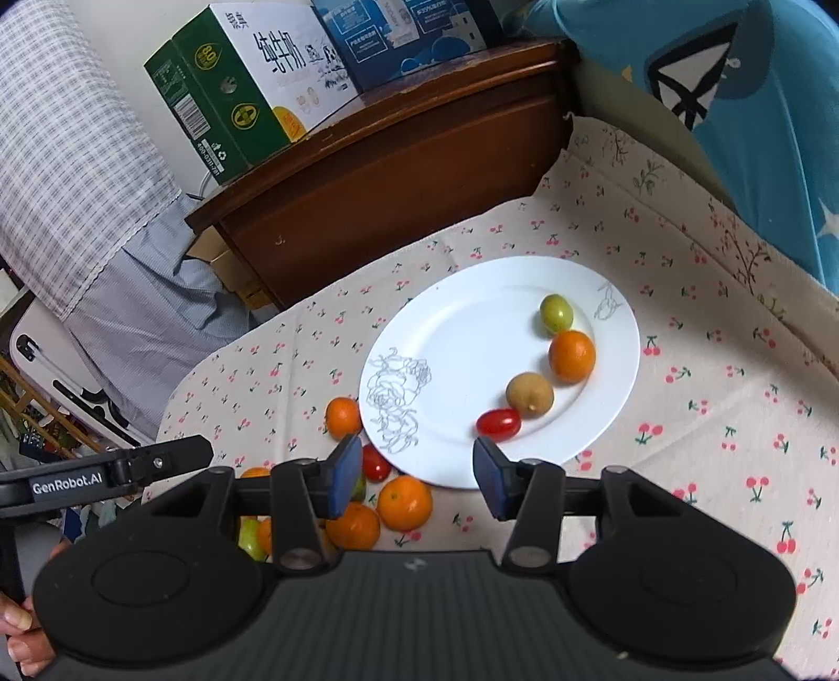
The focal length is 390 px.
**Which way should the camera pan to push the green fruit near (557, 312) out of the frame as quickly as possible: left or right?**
left

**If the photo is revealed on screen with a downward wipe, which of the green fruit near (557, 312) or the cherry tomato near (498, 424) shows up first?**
the green fruit

